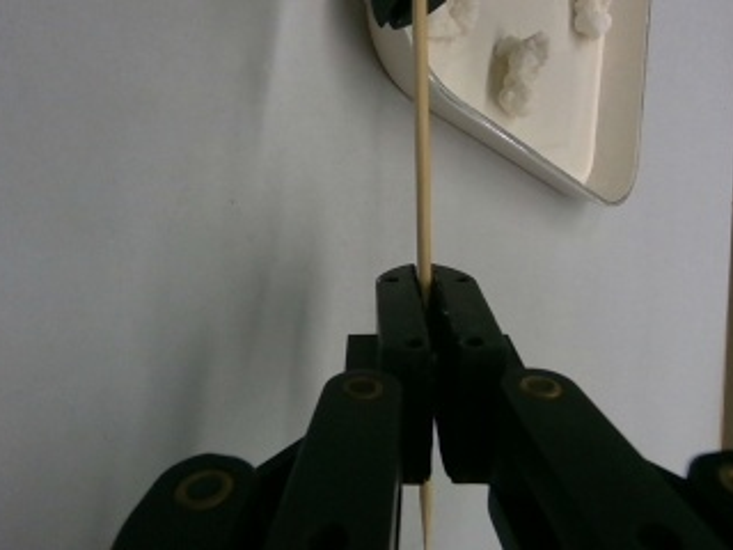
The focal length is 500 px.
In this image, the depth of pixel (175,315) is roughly 0.103 m.
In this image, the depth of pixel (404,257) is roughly 0.146 m.
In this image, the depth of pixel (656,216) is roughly 0.275 m.
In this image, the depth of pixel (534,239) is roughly 0.194 m.
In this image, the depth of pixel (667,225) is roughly 0.287 m.
